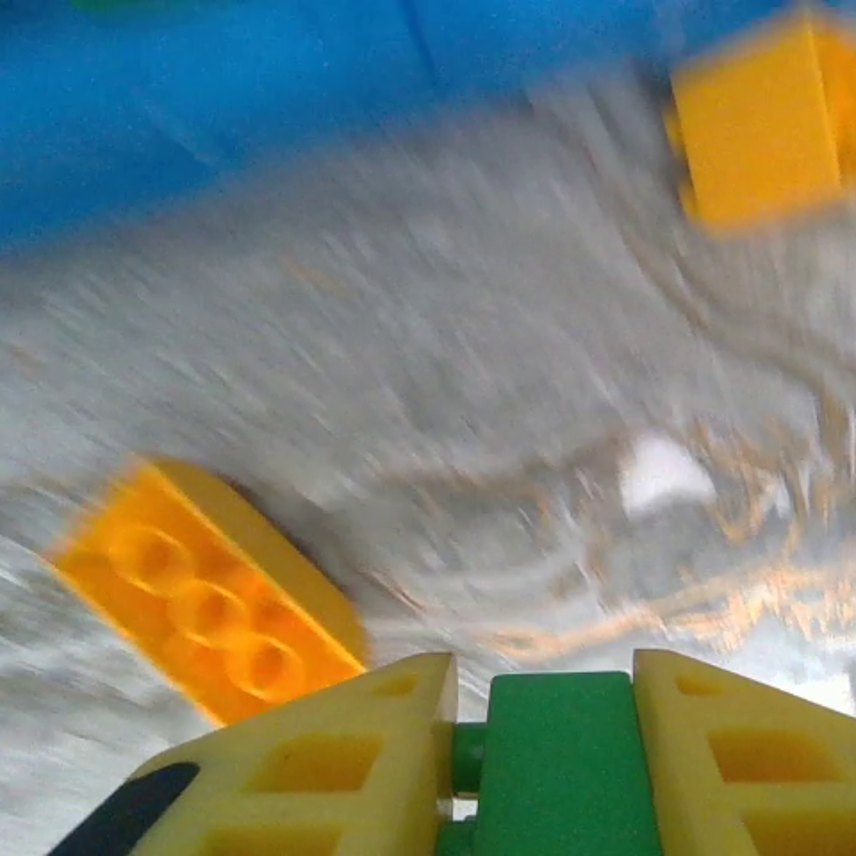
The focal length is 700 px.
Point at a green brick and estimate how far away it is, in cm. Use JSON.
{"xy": [559, 778], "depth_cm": 7.1}
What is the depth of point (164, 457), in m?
0.164
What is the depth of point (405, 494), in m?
0.164
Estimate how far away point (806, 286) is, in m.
0.158
